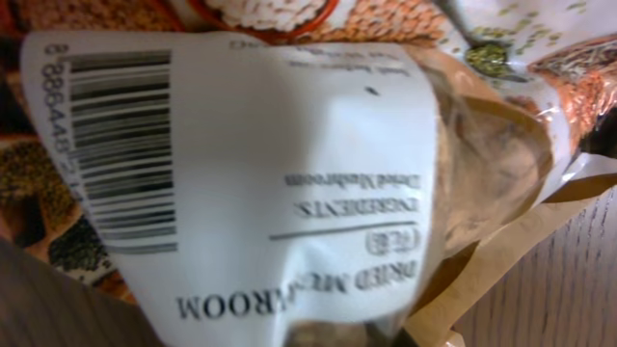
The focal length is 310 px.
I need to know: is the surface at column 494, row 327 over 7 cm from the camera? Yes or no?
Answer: yes
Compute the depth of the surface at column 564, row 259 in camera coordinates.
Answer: I'd estimate 10 cm.
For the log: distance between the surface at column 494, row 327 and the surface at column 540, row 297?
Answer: It comes to 2 cm.
